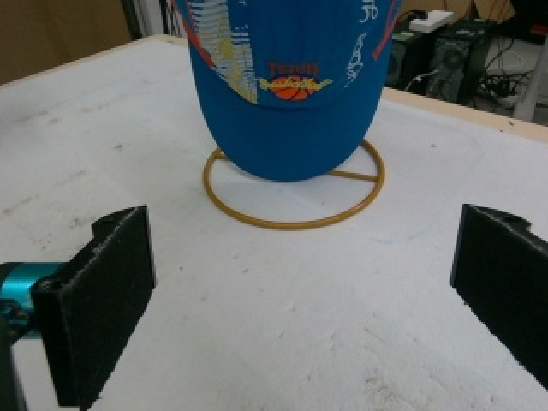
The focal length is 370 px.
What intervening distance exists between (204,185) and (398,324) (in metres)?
0.19

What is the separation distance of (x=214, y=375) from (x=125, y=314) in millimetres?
129

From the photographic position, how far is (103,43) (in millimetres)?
1816

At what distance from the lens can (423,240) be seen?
257mm

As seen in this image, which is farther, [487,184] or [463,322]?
[487,184]

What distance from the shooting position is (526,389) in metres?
0.18

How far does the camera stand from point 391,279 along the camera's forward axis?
0.23 meters

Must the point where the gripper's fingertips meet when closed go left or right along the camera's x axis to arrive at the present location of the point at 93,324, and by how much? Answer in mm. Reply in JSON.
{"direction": "left", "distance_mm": 40}

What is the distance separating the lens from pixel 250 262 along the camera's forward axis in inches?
9.87

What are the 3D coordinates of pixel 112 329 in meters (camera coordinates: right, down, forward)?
(-0.034, 0.026, 0.076)

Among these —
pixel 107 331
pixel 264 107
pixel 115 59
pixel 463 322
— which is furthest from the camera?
pixel 115 59

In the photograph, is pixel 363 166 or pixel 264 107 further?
pixel 363 166

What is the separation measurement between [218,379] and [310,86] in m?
0.18

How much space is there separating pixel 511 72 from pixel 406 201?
209.7 cm

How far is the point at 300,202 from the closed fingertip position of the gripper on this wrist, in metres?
0.18

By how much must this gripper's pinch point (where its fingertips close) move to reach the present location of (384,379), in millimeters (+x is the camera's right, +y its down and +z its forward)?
(50, 79, 75)

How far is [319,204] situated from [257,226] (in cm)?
5.2

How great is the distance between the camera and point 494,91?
5.605ft

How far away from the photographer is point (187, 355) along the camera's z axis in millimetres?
202

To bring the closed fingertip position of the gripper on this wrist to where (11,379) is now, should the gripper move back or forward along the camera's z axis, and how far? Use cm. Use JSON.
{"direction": "back", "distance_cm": 6.6}

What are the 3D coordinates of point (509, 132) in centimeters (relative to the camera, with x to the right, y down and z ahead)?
(22.0, -6.8, 35.3)

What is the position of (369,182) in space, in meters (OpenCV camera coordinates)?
(0.078, -0.019, 0.310)

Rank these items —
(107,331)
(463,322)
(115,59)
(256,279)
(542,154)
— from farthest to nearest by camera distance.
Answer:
(115,59) > (542,154) > (256,279) > (463,322) > (107,331)

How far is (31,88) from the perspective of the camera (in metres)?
0.53

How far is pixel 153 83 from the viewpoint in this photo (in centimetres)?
51.3

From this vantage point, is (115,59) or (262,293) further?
(115,59)

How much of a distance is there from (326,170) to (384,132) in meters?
0.09
